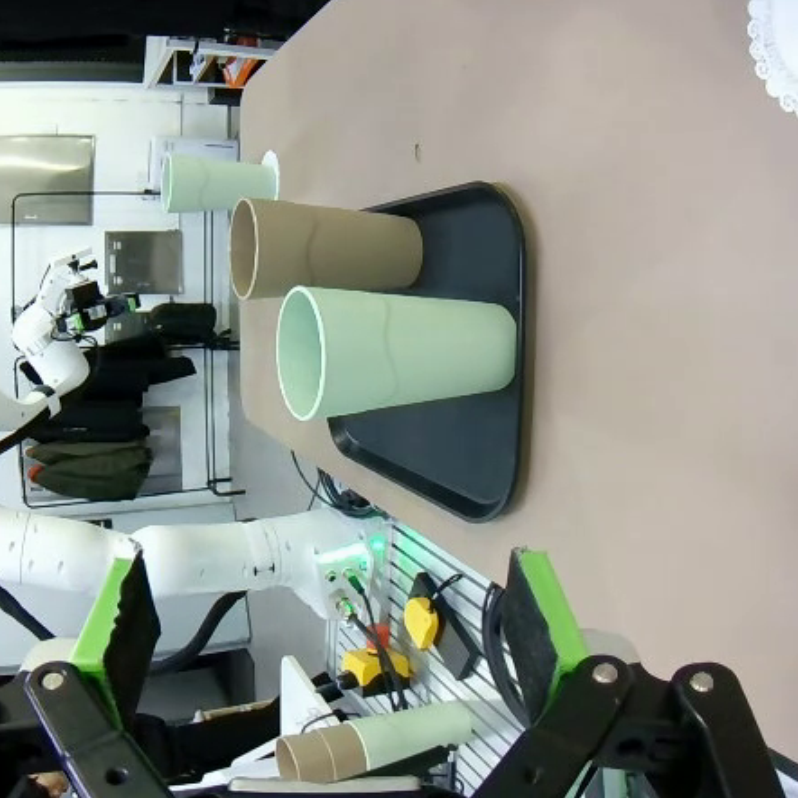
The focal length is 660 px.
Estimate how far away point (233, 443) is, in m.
4.47
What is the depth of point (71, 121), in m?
3.84
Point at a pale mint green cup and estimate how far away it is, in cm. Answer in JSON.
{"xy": [354, 349], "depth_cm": 39.2}
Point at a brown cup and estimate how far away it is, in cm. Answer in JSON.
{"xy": [286, 244], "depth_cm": 50.9}
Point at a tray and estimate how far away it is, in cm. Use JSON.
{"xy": [450, 452], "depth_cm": 54.8}
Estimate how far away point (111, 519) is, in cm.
423.6
